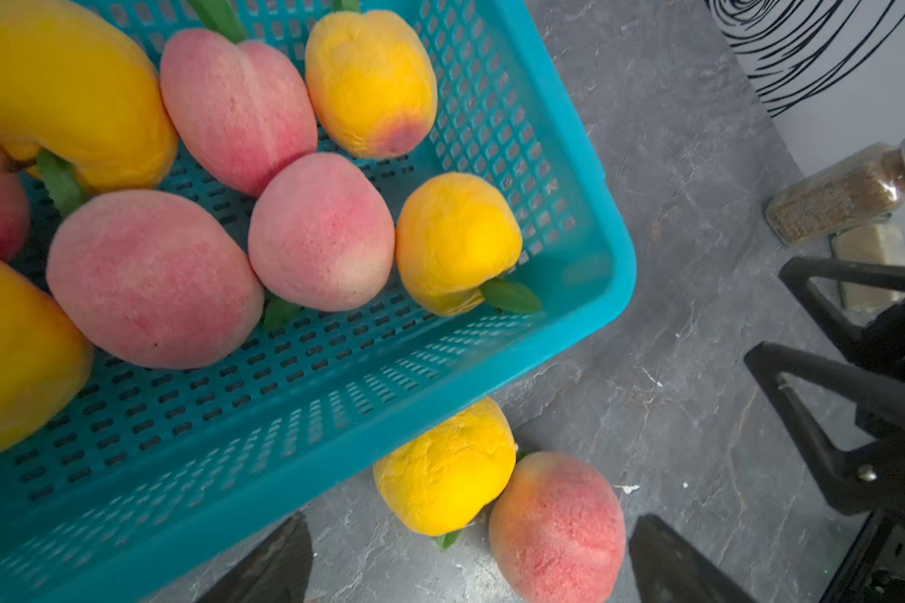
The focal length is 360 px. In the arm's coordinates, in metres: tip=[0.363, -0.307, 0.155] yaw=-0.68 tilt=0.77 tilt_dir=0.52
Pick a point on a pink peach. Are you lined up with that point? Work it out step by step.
Pink peach: at (234, 92)
Where the gripper would land if lowered vertically: (413, 482)
Gap right in the image ≈ -0.092 m
Gap up in the image ≈ 0.168 m
Image right, in the arm's axes = (cos(yaw), sin(yaw)) = (cos(-0.68), sin(-0.68)) = (0.778, -0.629)
Image up, in the arm's axes = (-sin(yaw), cos(yaw)) = (0.629, 0.778)
Move = gap right × image right + gap up × image up = -0.092 × (0.778, -0.629) + 0.168 × (0.629, 0.778) = (0.034, 0.189) m
New position = tip + move = (0.363, -0.307) + (0.034, 0.189) = (0.397, -0.118) m
Distance to move = √(0.034² + 0.189²) = 0.192 m
Lined up (within 0.02 m)? 0.192 ≥ 0.02, so no
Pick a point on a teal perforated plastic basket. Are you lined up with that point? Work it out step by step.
Teal perforated plastic basket: at (177, 458)
Where the gripper would land if lowered vertically: (413, 482)
Gap right in the image ≈ -0.116 m
Gap up in the image ≈ 0.009 m
Image right, in the arm's axes = (cos(yaw), sin(yaw)) = (cos(-0.68), sin(-0.68)) = (0.778, -0.629)
Image up, in the arm's axes = (-sin(yaw), cos(yaw)) = (0.629, 0.778)
Move = gap right × image right + gap up × image up = -0.116 × (0.778, -0.629) + 0.009 × (0.629, 0.778) = (-0.085, 0.080) m
New position = tip + move = (0.363, -0.307) + (-0.085, 0.080) = (0.278, -0.227) m
Distance to move = √((-0.085)² + 0.080²) = 0.117 m
Lined up (within 0.02 m)? 0.117 ≥ 0.02, so no
